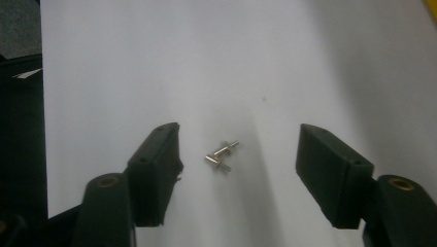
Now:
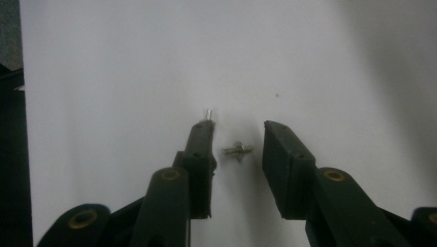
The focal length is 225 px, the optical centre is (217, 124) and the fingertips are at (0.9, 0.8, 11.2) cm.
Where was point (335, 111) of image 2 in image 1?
[309, 115]
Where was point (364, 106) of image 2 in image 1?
[331, 112]
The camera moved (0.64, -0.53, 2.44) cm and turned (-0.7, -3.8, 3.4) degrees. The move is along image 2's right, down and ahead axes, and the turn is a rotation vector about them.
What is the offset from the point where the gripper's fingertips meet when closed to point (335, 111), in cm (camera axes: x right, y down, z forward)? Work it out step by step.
Same point in image 1: (309, 115)
Lens distortion: small
Corrected for the turn = (309, 115) rotated by (0.7, 3.8, -3.4) degrees = (326, 106)
Shift in x = 326 - 335 = -9 px, too small to triangulate
Depth by eye ≈ 11.9 cm
Right of the camera = (x - centre x) × depth / focal length = (335 - 217) × 11.9 / 225 = 6.2 cm
Down from the camera = (y - centre y) × depth / focal length = (111 - 124) × 11.9 / 225 = -0.7 cm
Offset = (right, down, depth) - fingertips = (6.2, -0.7, 11.9) - (0.9, 0.8, 11.2) = (5.3, -1.5, 0.7) cm
Between the fingers? no
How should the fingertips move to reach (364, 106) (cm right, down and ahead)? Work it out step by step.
Same point in image 1: (331, 112)
Lens distortion: small
Corrected for the turn = (331, 112) rotated by (0.7, 3.8, -3.4) degrees = (349, 101)
Shift in x = 349 - 364 = -15 px
Pixels from centre = 349 - 217 = 132 px
Depth = (focal length × move right - pixels from centre × move ahead) / shift = (225 × 0.64 - 132 × 2.44) / (-15) = (144 - 322.08) / (-15) = -178.08 / (-15) = 11.9 cm
Right of the camera = (x - centre x) × depth / focal length = (364 - 217) × 11.9 / 225 = 7.8 cm
Down from the camera = (y - centre y) × depth / focal length = (106 - 124) × 11.9 / 225 = -1.0 cm
Offset = (right, down, depth) - fingertips = (7.8, -1.0, 11.9) - (0.9, 0.8, 11.2) = (6.9, -1.8, 0.7) cm
Between the fingers? no
